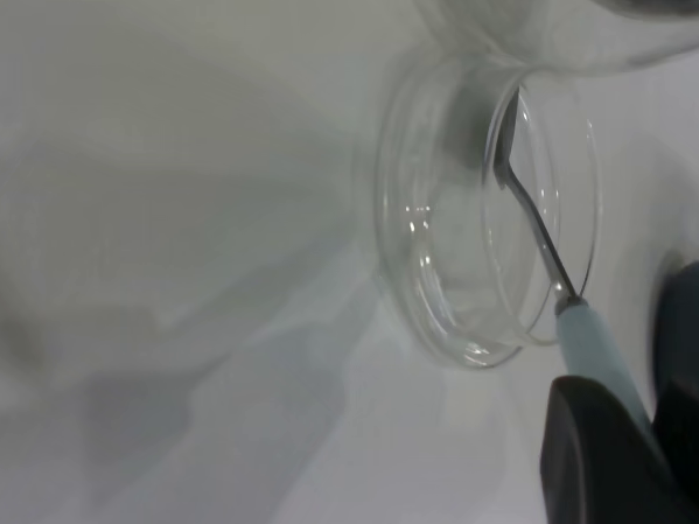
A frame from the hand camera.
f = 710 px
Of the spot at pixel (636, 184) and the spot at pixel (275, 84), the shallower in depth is the spot at pixel (275, 84).
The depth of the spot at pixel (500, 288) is 9 inches.
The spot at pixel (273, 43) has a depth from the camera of 6 inches.
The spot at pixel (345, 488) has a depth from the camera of 7 inches.
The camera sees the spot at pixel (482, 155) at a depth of 8 inches.
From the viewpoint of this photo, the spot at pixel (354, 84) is 7 inches away.
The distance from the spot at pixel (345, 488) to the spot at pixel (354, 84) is 4 inches.
